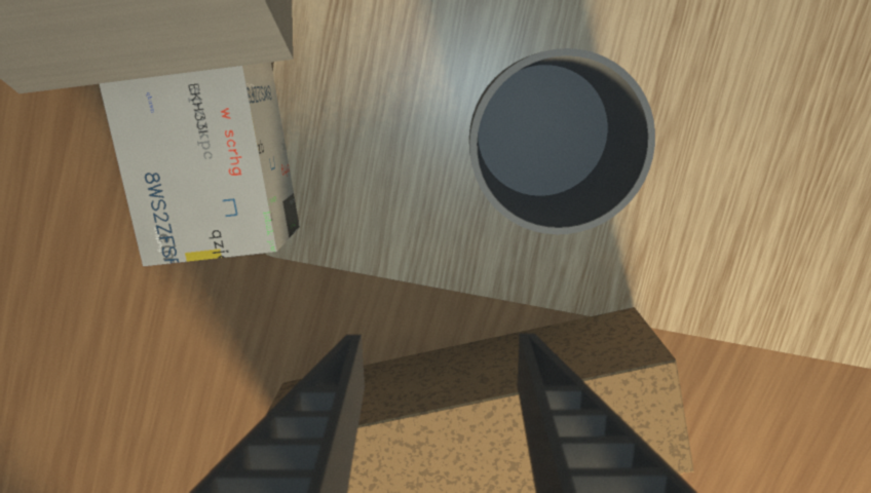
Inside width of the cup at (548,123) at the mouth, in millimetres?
62
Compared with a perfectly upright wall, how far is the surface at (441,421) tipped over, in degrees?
90
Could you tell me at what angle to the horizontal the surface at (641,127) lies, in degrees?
89
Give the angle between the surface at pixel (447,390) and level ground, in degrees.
90
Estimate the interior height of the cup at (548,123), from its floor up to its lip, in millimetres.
53
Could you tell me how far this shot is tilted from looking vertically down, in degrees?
15
